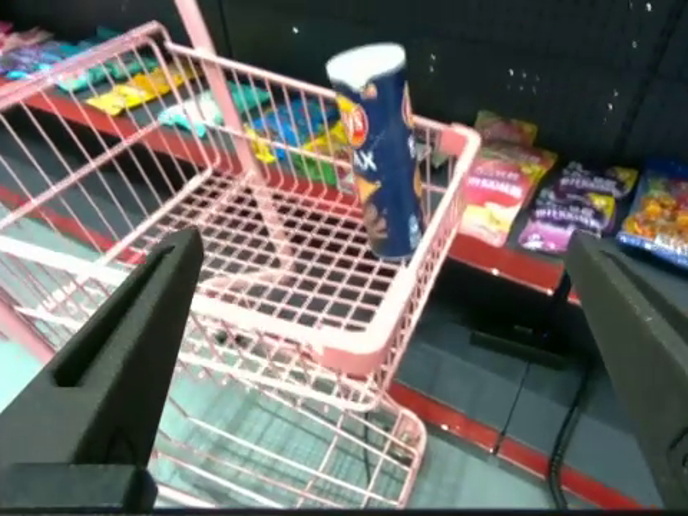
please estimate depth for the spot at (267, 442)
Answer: 98.7 centimeters.
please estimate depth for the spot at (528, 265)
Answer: 65.3 centimeters.
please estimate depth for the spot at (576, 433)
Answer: 86.6 centimeters.
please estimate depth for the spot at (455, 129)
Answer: 47.9 centimeters.
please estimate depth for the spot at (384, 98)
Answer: 39.6 centimeters.
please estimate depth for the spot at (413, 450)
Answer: 85.8 centimeters.
